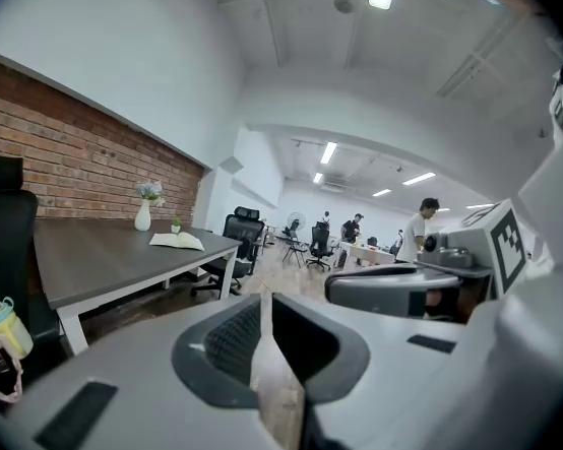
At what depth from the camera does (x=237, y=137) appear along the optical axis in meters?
1.59

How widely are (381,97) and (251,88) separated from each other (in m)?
1.75

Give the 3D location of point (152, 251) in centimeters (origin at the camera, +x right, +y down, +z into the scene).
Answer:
(-56.2, 12.2, 53.9)

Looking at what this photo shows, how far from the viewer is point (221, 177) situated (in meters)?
1.75

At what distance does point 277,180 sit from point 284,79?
357.0 cm

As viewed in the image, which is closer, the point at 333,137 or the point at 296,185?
the point at 333,137

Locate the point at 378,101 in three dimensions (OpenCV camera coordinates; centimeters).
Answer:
(128.5, -156.7, 147.9)

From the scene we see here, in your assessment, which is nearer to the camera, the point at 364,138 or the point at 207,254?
the point at 207,254

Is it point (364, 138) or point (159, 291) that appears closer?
point (159, 291)

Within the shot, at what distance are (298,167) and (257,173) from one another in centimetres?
259.0

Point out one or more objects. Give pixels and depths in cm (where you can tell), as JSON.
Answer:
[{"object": "vase", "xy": [143, 217], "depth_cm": 73.1}, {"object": "tabletop", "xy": [95, 256]}, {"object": "book", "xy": [177, 240], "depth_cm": 74.9}]

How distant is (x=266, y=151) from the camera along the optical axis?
345.1cm

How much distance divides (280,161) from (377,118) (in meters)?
3.78

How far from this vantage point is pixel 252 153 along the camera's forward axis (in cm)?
265.5

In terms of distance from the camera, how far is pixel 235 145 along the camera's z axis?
5.226ft

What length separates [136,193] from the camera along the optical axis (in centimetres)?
87.0

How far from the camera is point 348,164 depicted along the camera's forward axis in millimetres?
4300

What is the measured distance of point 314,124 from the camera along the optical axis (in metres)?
1.59
